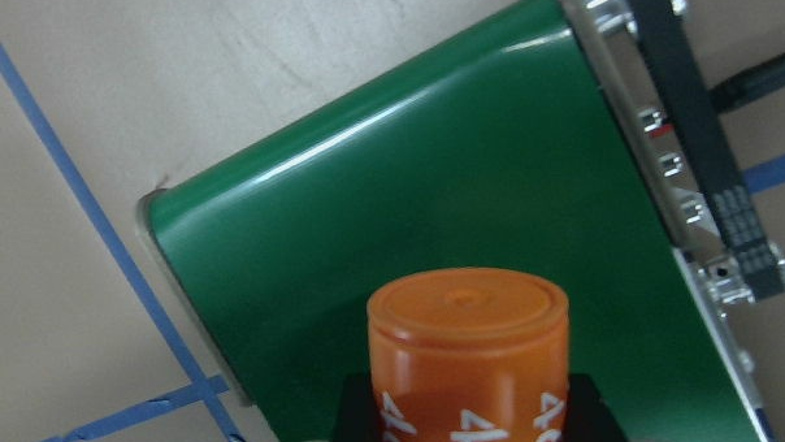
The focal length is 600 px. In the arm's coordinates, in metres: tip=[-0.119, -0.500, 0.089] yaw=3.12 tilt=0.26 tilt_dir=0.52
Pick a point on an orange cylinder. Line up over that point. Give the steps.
Orange cylinder: pixel (469, 342)
Where the gripper would land: (466, 408)
Offset right in the picture ~ 0.005 m
Offset up in the picture ~ 0.035 m
Picture right, in the arm's axes = (cos(yaw), sin(yaw)) = (cos(3.12), sin(3.12)) = (-1.000, 0.022)
Picture up, in the arm's axes = (-sin(yaw), cos(yaw)) = (-0.022, -1.000)
Move = offset right * picture right + offset up * picture up = 0.005 * (-1.000, 0.022) + 0.035 * (-0.022, -1.000) = (-0.006, -0.035) m
New position = tip + move = (-0.119, -0.500) + (-0.006, -0.035) = (-0.125, -0.535) m
Length of the move = sqrt((-0.006)**2 + (-0.035)**2) = 0.036 m
Lined up already (within 0.02 m)? 0.036 >= 0.02, so no
